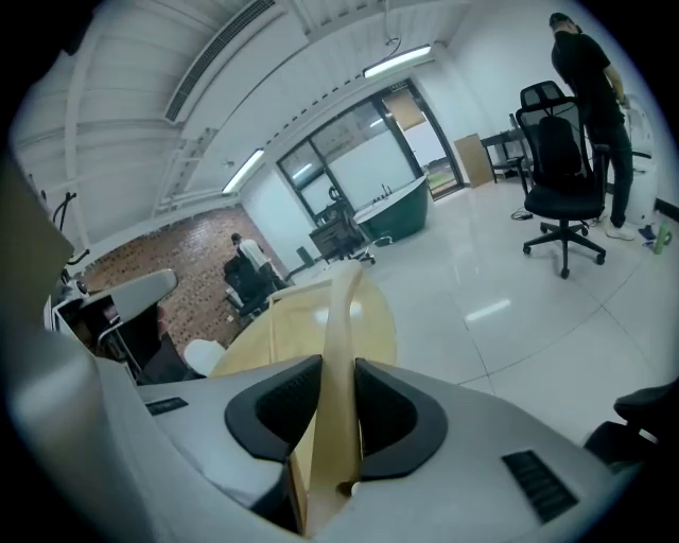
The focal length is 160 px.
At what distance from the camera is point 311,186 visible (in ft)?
24.527

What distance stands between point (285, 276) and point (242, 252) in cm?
411.4

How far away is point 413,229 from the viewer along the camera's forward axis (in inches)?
173.46

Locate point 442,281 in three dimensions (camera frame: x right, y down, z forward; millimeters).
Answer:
(1681, 233, 2093)

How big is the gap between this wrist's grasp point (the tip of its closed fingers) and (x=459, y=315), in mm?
2020

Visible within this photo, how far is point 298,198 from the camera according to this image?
7699mm

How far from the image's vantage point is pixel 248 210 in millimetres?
8355

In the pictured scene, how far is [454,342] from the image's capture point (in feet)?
4.067

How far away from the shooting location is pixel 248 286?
4.803 meters

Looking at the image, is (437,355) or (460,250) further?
(460,250)

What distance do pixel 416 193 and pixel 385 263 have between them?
6.794 ft

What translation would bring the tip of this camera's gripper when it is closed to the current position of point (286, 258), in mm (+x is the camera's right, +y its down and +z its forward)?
(-2379, -484, 8954)

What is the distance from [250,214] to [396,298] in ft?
28.884

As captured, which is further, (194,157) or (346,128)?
(346,128)

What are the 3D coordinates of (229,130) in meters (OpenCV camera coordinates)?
(-3.124, -4.263, 3.732)

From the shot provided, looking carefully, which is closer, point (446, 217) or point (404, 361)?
point (404, 361)

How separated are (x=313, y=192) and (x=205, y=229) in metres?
5.274

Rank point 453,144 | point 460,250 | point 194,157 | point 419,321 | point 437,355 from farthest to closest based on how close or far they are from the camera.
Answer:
point 453,144, point 194,157, point 460,250, point 419,321, point 437,355

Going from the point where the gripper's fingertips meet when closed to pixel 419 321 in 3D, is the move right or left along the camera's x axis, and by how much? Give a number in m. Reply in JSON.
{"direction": "right", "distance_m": 1.100}

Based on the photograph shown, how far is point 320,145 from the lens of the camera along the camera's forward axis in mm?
6527

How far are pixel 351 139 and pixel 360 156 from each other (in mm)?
879

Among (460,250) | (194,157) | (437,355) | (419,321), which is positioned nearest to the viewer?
(437,355)

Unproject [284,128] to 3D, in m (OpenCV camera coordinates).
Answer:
(-1.905, -5.962, 5.675)

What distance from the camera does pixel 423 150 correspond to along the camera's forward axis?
18.538 feet

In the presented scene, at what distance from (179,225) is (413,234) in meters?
8.360

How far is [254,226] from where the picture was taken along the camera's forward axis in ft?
28.084

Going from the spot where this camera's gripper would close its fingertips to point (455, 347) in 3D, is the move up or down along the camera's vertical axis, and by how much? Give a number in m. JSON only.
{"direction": "down", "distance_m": 0.707}
